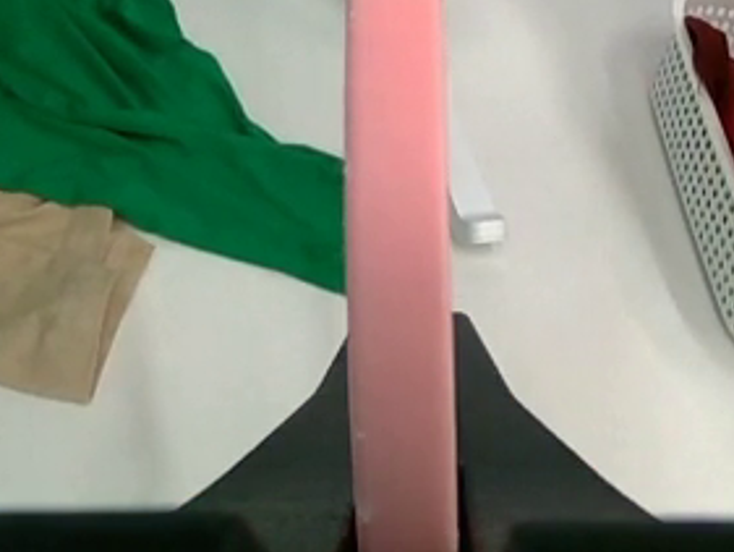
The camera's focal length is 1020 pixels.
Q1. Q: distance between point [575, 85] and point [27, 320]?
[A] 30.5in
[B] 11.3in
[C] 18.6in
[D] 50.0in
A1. C

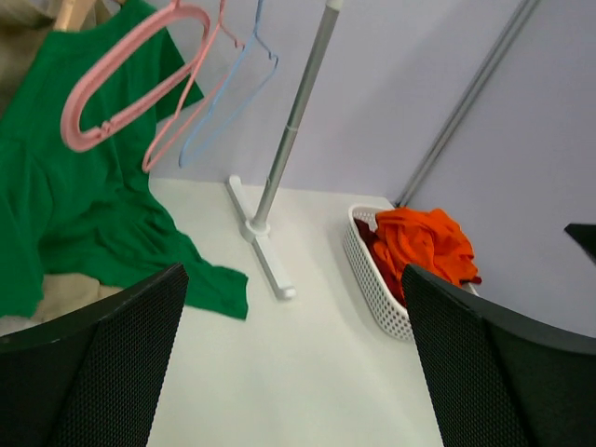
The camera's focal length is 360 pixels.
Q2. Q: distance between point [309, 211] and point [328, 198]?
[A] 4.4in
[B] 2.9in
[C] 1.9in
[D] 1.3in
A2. A

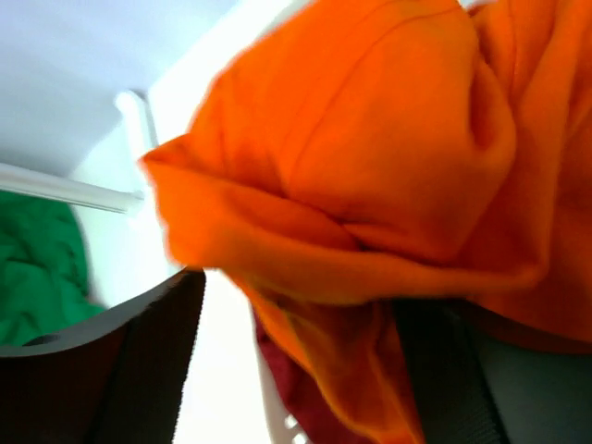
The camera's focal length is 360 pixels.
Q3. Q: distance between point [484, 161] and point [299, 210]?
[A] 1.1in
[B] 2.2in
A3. B

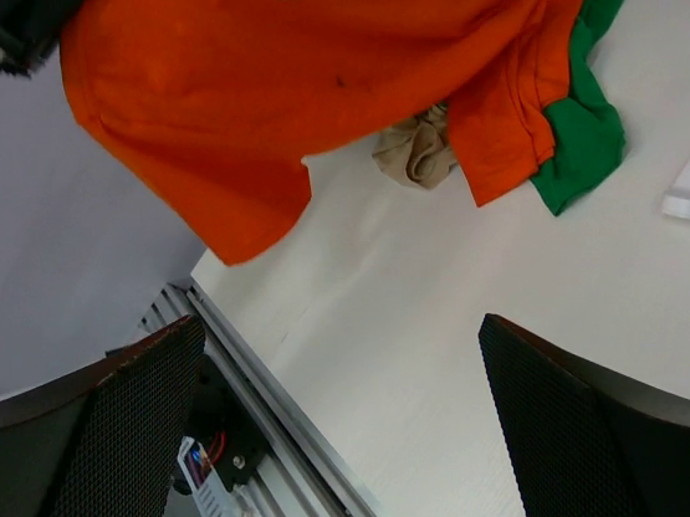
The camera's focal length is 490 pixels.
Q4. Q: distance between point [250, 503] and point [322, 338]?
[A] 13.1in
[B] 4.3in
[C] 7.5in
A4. C

